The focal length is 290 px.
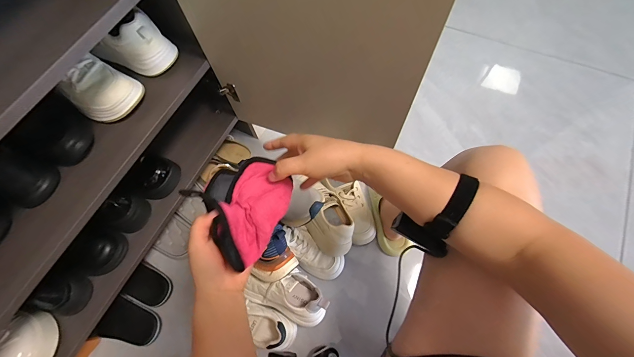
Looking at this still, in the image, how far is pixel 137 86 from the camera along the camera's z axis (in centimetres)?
55.3

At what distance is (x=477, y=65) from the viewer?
1.04 m

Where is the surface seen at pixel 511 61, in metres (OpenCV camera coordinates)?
(0.680, -0.409, 1.019)

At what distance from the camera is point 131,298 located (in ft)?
2.47

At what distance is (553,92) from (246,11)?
1.01m

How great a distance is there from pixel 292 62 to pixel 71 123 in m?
0.43

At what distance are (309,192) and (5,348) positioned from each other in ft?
2.09

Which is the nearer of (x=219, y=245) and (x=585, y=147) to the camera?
(x=219, y=245)

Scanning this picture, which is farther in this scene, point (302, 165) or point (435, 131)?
point (435, 131)

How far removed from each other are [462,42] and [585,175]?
584mm

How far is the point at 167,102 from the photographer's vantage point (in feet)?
1.99

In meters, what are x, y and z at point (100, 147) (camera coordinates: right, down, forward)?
(-0.412, -0.059, 0.554)

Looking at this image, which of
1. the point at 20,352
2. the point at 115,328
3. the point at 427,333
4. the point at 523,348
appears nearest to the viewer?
the point at 523,348

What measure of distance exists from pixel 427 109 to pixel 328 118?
1.466 feet

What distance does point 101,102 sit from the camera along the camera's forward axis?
52.2 centimetres

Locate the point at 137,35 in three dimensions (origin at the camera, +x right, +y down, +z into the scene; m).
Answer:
(-0.328, -0.260, 0.530)

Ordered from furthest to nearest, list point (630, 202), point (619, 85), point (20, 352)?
point (619, 85)
point (630, 202)
point (20, 352)

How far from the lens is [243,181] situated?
0.38 metres

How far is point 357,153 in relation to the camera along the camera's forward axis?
0.34 m

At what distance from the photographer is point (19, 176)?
0.47m

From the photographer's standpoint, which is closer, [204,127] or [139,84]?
[139,84]

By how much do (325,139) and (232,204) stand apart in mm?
146

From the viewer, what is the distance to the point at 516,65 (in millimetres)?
1018
